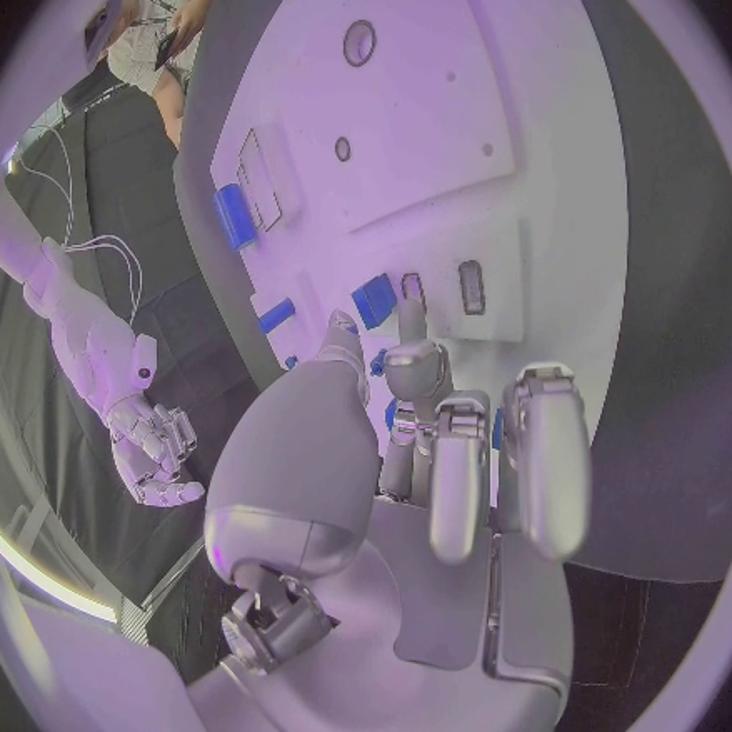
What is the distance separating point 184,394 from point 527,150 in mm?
1225

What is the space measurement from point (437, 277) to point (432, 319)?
23 mm

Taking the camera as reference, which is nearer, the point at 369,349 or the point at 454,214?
the point at 454,214

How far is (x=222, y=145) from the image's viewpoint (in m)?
0.198

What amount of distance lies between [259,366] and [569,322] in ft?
1.912

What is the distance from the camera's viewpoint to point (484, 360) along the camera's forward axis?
0.435 feet

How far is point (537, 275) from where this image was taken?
87 mm

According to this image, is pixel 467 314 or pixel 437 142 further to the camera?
pixel 467 314

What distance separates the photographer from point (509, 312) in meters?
0.100

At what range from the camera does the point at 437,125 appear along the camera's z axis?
7.8 centimetres

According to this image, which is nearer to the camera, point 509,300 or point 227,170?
point 509,300

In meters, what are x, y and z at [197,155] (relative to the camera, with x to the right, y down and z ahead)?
(-0.281, -0.282, 0.256)

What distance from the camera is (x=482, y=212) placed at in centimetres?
9.1

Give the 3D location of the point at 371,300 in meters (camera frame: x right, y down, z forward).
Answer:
(0.003, -0.031, 0.131)

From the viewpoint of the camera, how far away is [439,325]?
0.134 metres

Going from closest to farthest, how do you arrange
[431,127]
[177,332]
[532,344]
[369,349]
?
[431,127] < [532,344] < [369,349] < [177,332]

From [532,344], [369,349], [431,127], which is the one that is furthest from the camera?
[369,349]

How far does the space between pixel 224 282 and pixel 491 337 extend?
1.671ft

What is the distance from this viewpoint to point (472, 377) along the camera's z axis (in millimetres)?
146

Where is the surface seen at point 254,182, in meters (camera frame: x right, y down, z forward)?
(-0.101, -0.133, 0.166)

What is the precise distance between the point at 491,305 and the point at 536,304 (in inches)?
0.95

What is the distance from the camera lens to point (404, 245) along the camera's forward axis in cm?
12.4

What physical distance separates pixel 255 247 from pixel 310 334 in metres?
0.121
